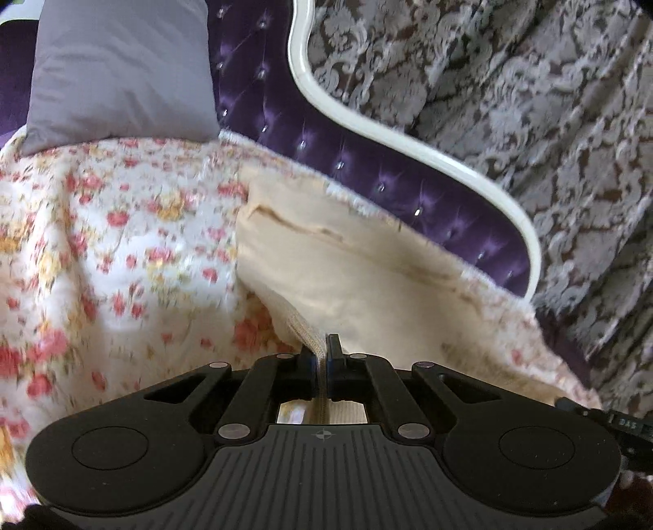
> nearer the camera? the cream garment located at x=367, y=277 or the floral bedspread located at x=123, y=245
Reply in plain English.
Measured from the camera, the closer of the cream garment located at x=367, y=277 and the floral bedspread located at x=123, y=245 is the floral bedspread.
> Tell me the distance from the viewpoint to the spot at pixel x=143, y=198. Reply in plain English.
From where the picture was taken, the spot at pixel x=143, y=198 is about 0.273 m away.
> Compute the norm of the vector from the floral bedspread located at x=123, y=245 to the cream garment located at x=367, y=277. Reply in plain English.
As the crow flies, the floral bedspread located at x=123, y=245 to the cream garment located at x=367, y=277 is 0.263 m.
> I want to know how far the spot at pixel x=489, y=140 is from the camera. Reply in plain English.
The spot at pixel x=489, y=140 appears at a camera distance of 0.543 m.
> What distance separates the spot at pixel x=83, y=312 from the camera? Reply in plain English.
From where the picture was taken, the spot at pixel x=83, y=312 is about 0.155 m away.
> Give me the depth of the spot at pixel x=220, y=165. Reply in plain English.
The depth at the spot at pixel x=220, y=165 is 0.425 m.
> How far is the spot at pixel x=415, y=450 from me, looking through this camera? Reply in plain English.
In this image, the depth of the spot at pixel x=415, y=450 is roughly 0.055 m.
> What's the distance to the spot at pixel x=469, y=322 from the camera position? Reply in plain English.
The z-distance from the camera to the spot at pixel x=469, y=322 is 0.399 m.
